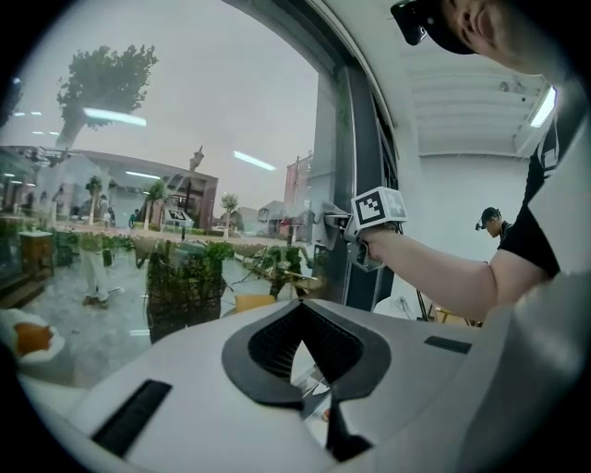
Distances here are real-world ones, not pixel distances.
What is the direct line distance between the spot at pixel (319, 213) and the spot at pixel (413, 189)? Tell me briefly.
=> Around 1.365 metres.
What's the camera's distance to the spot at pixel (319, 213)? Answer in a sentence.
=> Its depth is about 0.400 metres.
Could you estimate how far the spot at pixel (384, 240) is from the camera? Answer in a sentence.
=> I'd say 0.248 metres.
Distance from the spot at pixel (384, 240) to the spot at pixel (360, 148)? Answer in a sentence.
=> They're about 0.572 metres apart.
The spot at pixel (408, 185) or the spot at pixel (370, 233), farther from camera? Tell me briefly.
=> The spot at pixel (408, 185).
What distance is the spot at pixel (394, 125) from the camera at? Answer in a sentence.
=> That's 1.165 metres.
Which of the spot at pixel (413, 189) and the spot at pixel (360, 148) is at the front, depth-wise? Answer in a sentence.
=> The spot at pixel (360, 148) is nearer.
